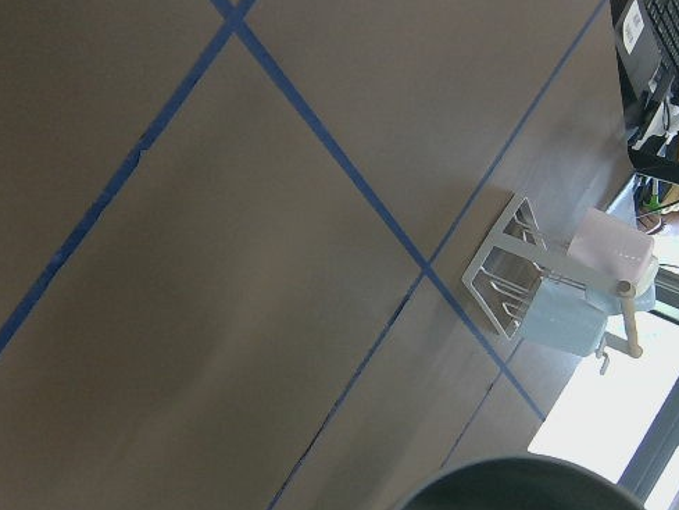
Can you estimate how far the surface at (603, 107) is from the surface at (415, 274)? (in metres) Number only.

0.414

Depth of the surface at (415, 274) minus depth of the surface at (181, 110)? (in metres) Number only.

0.309

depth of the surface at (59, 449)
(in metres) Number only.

0.438

